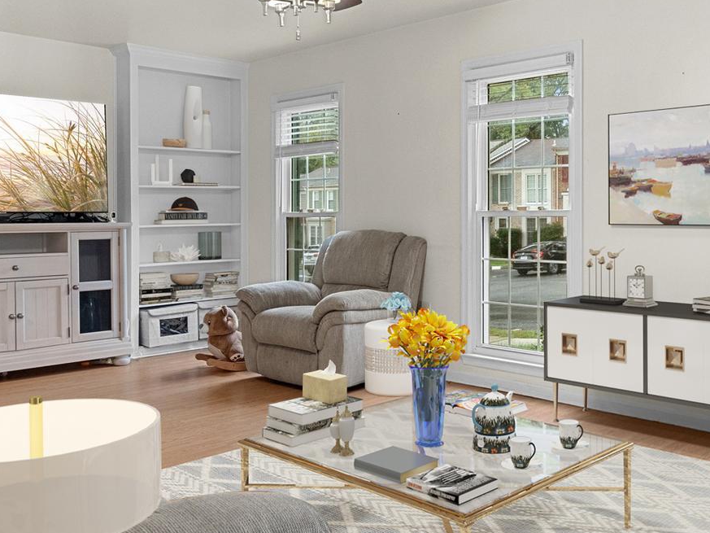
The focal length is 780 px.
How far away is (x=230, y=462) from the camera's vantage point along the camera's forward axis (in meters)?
3.86

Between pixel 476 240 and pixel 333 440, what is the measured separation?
2614mm

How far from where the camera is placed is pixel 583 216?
15.2 feet

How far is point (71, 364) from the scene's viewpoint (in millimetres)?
6410

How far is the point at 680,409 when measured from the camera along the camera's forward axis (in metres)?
4.22

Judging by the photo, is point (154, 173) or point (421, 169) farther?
point (154, 173)

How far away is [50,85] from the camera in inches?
258

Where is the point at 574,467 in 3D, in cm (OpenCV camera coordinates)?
(76, 68, 263)

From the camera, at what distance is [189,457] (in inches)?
157

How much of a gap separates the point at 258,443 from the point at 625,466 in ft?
4.60

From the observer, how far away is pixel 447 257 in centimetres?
546

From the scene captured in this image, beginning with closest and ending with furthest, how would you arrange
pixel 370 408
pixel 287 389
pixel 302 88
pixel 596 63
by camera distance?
1. pixel 370 408
2. pixel 596 63
3. pixel 287 389
4. pixel 302 88

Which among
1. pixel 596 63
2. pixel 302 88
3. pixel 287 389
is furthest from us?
pixel 302 88

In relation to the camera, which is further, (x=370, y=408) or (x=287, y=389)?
(x=287, y=389)

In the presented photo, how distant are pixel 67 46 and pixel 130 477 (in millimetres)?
6309

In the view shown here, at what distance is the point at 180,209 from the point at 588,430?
420 cm

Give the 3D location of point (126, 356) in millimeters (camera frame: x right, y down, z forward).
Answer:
(-1776, 700, 6520)

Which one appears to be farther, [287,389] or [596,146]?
[287,389]

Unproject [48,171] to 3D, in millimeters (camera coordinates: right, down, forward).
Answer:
(-2319, -750, 6300)

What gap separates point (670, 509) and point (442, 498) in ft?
4.05

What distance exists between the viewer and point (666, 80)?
4.15 meters

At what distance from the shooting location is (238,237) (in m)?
7.40

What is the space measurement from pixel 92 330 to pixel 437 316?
13.9 feet
